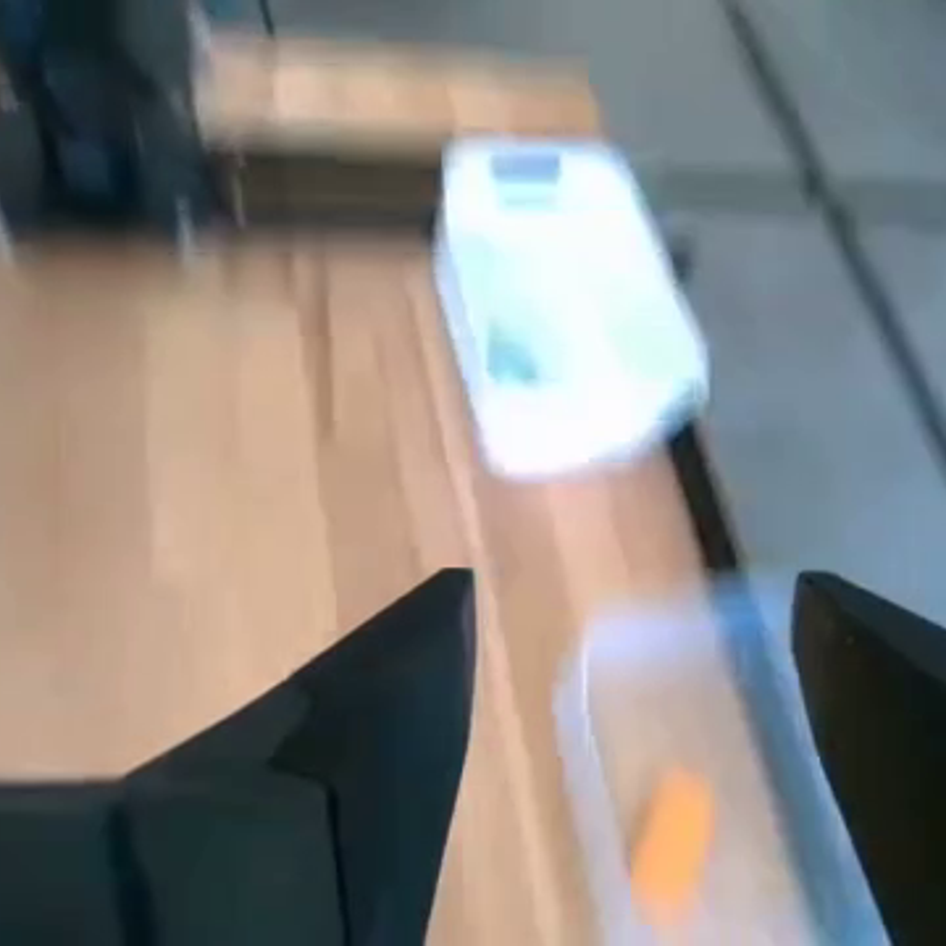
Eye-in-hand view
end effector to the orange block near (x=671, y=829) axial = 27.2 cm
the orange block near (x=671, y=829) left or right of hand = right
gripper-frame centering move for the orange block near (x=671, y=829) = right by 5.8 cm, down by 29.0 cm
